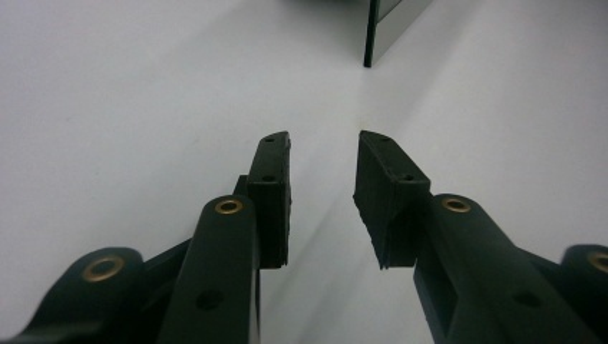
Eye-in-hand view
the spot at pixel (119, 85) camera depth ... 16.7cm
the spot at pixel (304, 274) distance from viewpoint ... 13.1cm
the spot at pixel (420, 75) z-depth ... 20.8cm
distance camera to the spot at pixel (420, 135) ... 18.0cm
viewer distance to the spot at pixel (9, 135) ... 14.3cm
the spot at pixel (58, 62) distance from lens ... 16.9cm
